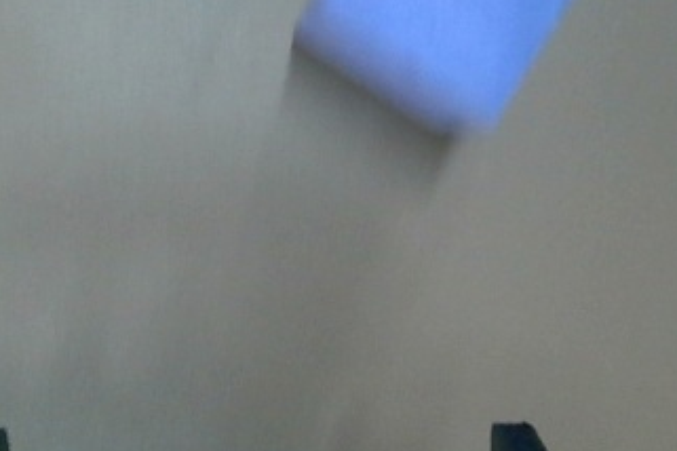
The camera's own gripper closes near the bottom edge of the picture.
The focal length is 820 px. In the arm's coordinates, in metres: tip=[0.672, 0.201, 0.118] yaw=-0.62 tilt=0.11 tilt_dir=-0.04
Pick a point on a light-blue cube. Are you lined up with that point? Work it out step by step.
Light-blue cube: at (439, 7)
Spot straight below the gripper: (239, 291)
Offset right in the image ≈ 0.055 m
Offset up in the image ≈ 0.091 m
Image right, in the arm's axes = (cos(yaw), sin(yaw)) = (cos(-0.62), sin(-0.62)) = (0.814, -0.581)
Image up, in the arm's axes = (-sin(yaw), cos(yaw)) = (0.581, 0.814)
Move = offset right · image right + offset up · image up = 0.055 · (0.814, -0.581) + 0.091 · (0.581, 0.814) = (0.098, 0.042) m
Goal = tip + move = (0.672, 0.201) + (0.098, 0.042) = (0.770, 0.243) m
Length of the move = √(0.098² + 0.042²) = 0.107 m
Lined up (within 0.02 m)? 0.107 ≥ 0.02, so no
